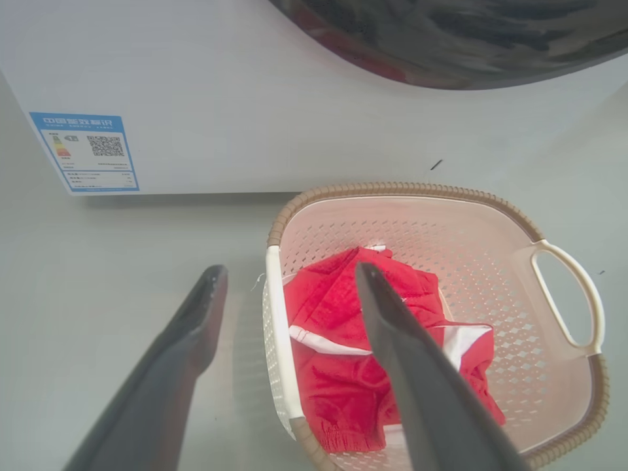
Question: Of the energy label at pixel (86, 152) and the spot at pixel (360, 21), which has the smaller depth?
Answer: the spot at pixel (360, 21)

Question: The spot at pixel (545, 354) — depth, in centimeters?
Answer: about 28.9 centimeters

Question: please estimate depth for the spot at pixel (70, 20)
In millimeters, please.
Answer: about 181 millimeters

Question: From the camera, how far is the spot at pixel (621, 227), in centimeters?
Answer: about 71.0 centimeters

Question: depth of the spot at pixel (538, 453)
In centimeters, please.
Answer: about 21.8 centimeters

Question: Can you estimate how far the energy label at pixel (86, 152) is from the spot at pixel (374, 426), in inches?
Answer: about 13.8 inches

